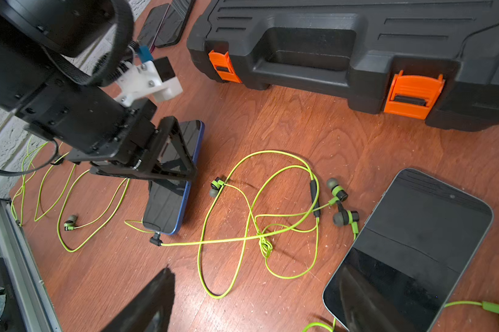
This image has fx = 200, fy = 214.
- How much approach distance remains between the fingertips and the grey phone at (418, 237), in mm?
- It's 67 millimeters.
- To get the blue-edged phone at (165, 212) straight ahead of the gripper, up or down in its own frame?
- You'd move down.
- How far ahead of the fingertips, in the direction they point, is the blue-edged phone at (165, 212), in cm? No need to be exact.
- Approximately 15 centimeters.
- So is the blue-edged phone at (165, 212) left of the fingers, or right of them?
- Left, that's it.
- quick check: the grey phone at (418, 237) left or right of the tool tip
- The grey phone at (418, 237)? right.
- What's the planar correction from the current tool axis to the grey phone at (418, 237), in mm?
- Go 135 millimeters to the right and 41 millimeters down.
